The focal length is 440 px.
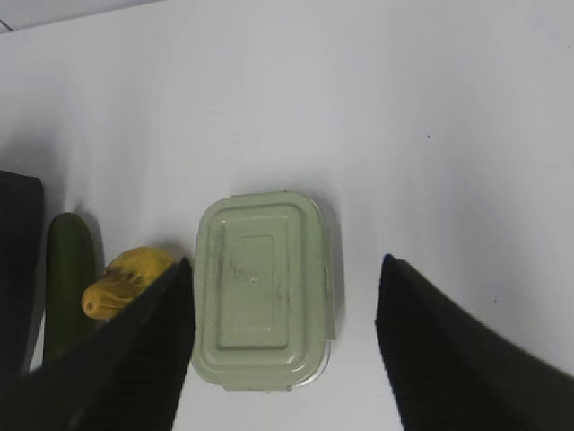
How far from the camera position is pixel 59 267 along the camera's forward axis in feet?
1.289

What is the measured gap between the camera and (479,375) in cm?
6.9

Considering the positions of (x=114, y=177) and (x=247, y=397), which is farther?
(x=114, y=177)

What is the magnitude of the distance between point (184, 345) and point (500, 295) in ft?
0.956

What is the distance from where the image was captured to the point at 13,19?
1.934 feet

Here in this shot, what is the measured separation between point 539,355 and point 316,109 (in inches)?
10.73

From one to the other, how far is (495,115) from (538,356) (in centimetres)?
19.4

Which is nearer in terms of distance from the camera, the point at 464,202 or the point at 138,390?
the point at 138,390

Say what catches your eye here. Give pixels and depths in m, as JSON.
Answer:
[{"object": "lunch box", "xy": [263, 290], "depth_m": 0.320}]

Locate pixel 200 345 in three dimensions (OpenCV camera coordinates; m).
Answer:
(-0.064, 0.105, 0.318)

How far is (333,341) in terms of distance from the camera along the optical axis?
1.158 ft

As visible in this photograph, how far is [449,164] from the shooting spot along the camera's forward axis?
1.228 feet

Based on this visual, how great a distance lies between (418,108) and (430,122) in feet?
0.059

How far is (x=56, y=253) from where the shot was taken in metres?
0.399

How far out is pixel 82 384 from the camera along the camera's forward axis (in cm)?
6.6

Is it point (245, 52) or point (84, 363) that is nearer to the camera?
point (84, 363)

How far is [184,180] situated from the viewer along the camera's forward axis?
1.437 ft

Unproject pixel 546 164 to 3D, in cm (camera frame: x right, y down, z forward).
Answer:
(20.5, -2.7, 35.4)
